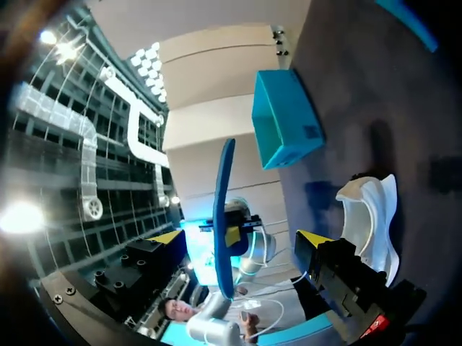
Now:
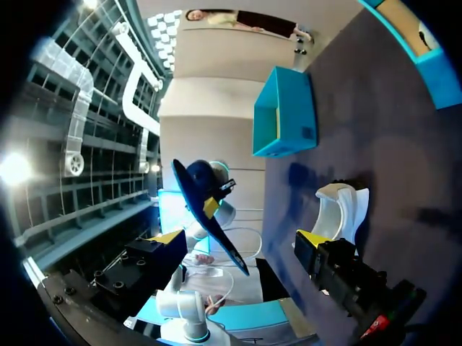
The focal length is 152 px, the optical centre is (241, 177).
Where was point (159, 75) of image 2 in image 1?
[158, 110]
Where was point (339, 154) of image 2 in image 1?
[351, 145]
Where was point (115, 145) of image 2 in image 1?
[130, 184]
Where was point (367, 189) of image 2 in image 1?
[391, 176]
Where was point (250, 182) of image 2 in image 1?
[268, 195]
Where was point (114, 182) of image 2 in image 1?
[136, 219]
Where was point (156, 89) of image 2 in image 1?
[158, 125]
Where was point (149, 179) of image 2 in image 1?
[171, 211]
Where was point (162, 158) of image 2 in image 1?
[176, 189]
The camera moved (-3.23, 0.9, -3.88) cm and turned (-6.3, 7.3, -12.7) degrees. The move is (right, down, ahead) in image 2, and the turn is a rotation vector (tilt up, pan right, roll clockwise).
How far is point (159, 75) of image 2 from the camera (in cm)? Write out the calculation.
Same point in image 1: (158, 110)
Lens distortion: too large to triangulate
Depth ≈ 452.8 cm
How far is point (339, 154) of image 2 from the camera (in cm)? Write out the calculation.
Same point in image 1: (351, 145)
Lens distortion: too large to triangulate
Depth ≈ 34.8 cm
